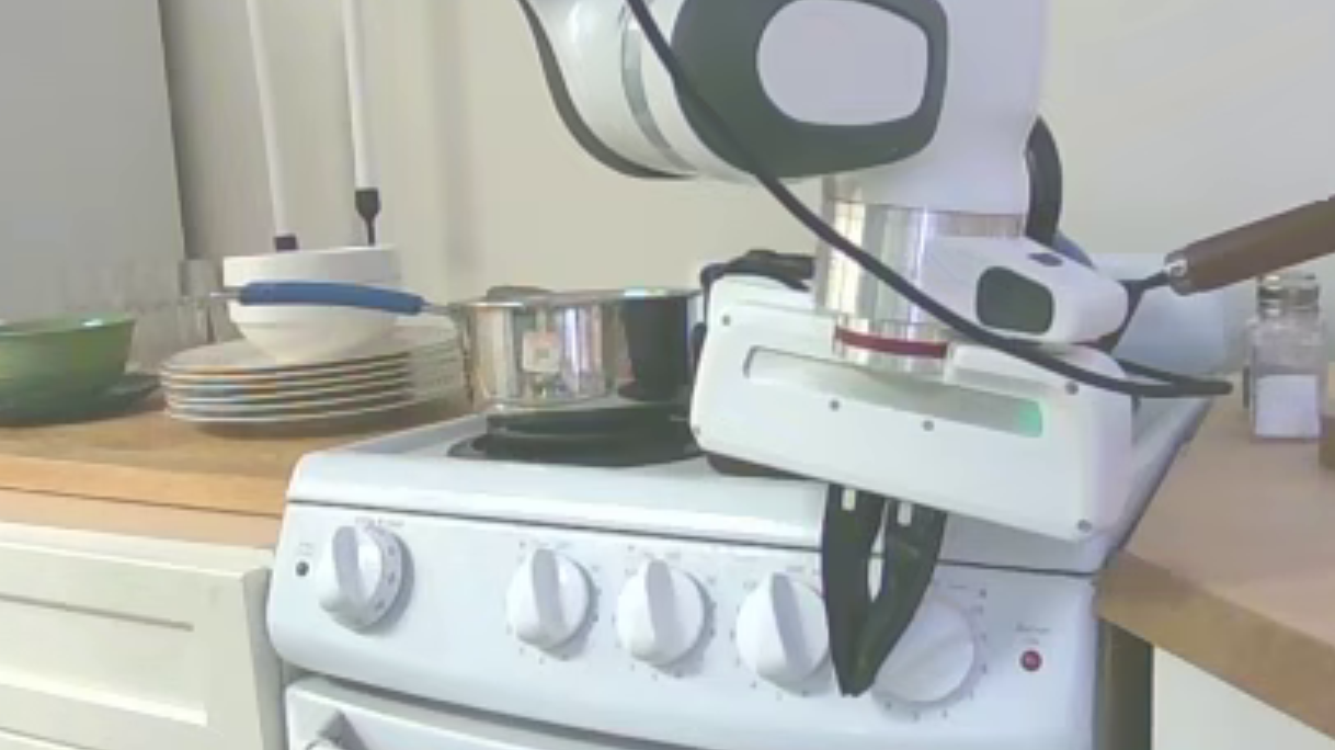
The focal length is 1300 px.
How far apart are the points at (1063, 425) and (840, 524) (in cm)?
11.7
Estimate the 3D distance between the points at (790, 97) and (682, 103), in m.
0.039
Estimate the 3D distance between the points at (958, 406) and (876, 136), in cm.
12.5
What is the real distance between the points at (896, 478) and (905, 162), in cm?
13.6
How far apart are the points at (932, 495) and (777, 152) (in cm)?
16.7
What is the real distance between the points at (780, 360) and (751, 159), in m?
0.136
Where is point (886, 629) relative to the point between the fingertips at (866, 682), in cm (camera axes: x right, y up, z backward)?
0.6, 2.8, 2.1
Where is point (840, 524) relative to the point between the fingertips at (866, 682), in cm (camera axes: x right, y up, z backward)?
-1.3, 7.3, 1.2
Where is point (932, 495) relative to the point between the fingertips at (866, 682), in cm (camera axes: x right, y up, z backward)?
2.2, 9.0, 4.6
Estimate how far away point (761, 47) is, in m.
0.454
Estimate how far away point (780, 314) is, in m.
0.581
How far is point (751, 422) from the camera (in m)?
0.594
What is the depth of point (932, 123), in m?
0.489
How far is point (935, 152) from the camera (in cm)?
50.9
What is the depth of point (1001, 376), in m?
0.520
